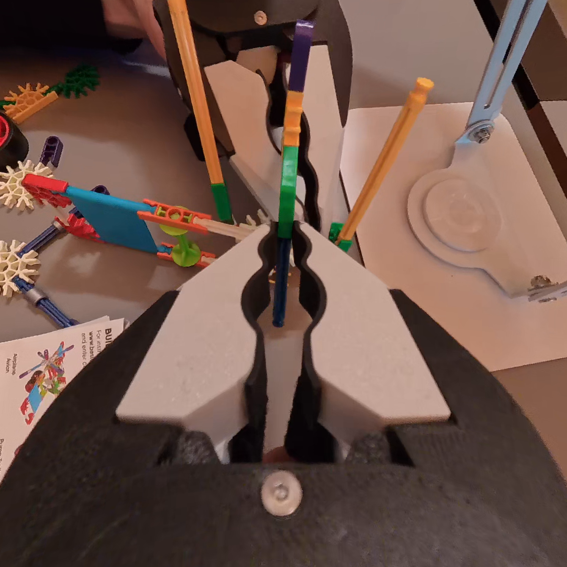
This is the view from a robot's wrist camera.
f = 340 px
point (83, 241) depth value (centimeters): 23
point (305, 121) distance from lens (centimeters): 16
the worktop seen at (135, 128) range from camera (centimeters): 26
